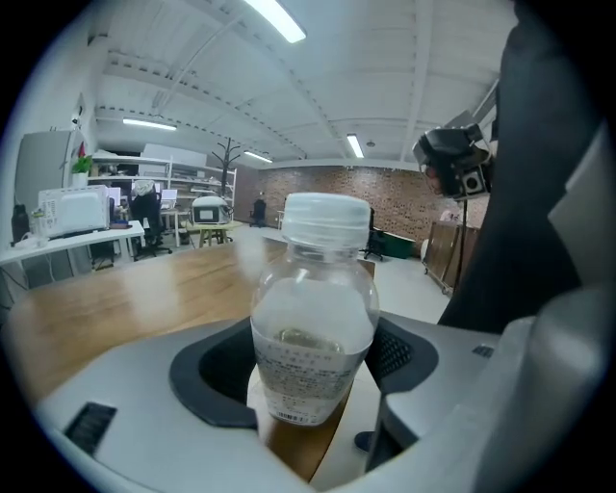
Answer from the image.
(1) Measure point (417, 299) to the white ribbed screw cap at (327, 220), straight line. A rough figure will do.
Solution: About 2.3 m.
